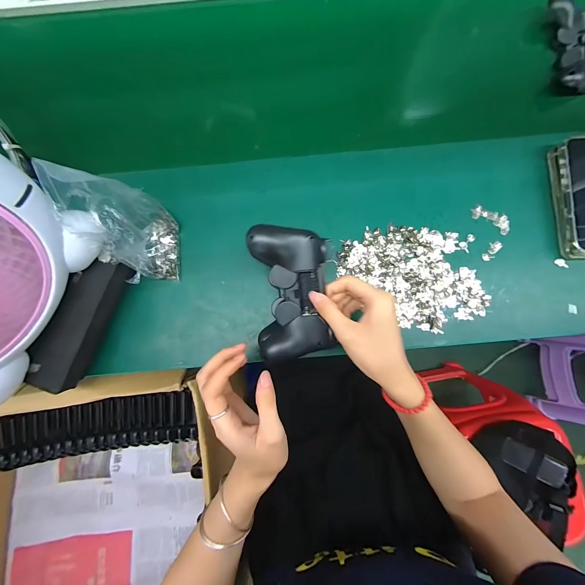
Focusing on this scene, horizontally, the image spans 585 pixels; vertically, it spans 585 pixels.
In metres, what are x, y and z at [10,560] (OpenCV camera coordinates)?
(-0.576, 0.547, 0.567)

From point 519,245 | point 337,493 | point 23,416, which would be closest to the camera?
point 519,245

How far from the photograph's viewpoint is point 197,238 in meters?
0.405

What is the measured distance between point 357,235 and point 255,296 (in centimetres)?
16.8

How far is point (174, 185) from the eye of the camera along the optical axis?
0.412 m

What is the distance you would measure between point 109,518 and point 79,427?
0.218 metres

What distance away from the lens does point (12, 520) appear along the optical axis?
58.4 centimetres

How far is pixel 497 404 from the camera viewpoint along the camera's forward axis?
75.1 cm

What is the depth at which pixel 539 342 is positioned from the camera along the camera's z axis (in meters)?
1.008

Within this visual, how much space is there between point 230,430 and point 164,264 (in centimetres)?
23.9

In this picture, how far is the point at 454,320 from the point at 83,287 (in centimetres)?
47.2

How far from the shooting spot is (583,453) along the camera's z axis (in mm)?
1083

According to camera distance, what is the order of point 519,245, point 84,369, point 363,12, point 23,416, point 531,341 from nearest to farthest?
point 84,369 < point 519,245 < point 23,416 < point 363,12 < point 531,341

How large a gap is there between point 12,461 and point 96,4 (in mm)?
826

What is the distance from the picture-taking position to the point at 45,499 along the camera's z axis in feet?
1.943

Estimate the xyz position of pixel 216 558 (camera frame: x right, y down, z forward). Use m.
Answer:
(-0.086, 0.301, 0.315)

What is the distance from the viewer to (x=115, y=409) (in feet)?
1.776

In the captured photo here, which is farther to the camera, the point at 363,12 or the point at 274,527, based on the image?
the point at 363,12

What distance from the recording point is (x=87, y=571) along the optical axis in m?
0.569

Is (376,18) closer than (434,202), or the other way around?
(434,202)

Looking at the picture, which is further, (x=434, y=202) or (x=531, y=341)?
(x=531, y=341)

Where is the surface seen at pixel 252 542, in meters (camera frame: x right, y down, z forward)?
(-0.061, 0.381, 0.424)

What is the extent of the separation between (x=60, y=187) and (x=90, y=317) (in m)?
0.144
